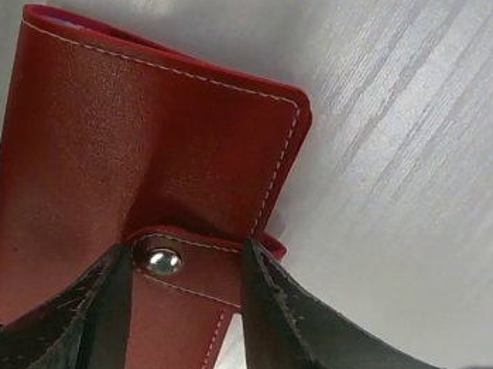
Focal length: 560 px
Sweeping your eyes across from the left edge, would the shiny round metal snap be seen after or before the midpoint? before
In a top-bottom mirrored copy of this photo, which side shows the red card holder @ (151, 146), left or right? left
The shiny round metal snap would fall on which page of a book spread, right or left, if the image is printed as-is? left
Reading the photo right to left like a line of Arabic text, do you come to the red card holder @ (151, 146) after or before the photo's centre? after
